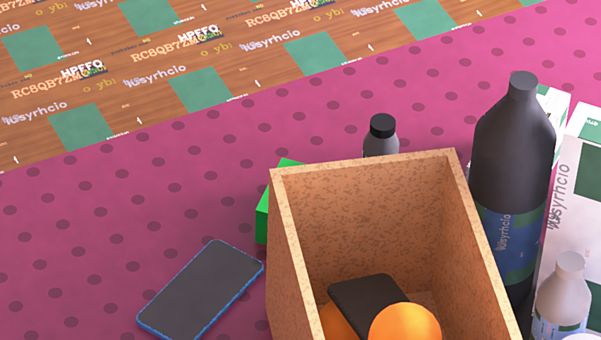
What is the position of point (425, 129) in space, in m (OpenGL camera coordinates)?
(0.154, 0.049, -2.468)

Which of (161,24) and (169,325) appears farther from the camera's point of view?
(161,24)

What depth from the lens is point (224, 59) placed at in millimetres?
3518

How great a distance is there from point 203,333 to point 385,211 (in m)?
0.248

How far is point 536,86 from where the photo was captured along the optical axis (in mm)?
2071

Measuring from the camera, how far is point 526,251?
7.244 ft

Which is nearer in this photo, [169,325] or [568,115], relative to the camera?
[169,325]

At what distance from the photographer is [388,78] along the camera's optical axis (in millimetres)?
2531

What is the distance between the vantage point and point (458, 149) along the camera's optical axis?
8.025 ft

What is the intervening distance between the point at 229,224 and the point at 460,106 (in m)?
0.352

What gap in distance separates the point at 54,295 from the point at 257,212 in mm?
248

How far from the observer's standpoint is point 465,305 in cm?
212.1

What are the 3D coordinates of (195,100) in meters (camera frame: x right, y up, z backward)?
(-0.179, 0.120, -3.442)

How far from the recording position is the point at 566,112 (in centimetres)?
238.6

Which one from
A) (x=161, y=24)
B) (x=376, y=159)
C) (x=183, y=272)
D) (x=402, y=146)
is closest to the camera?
(x=376, y=159)

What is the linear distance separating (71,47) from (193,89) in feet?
0.787

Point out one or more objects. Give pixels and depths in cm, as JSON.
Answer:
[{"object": "phone", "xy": [200, 292], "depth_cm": 225.8}]

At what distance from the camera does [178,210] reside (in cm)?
235.8
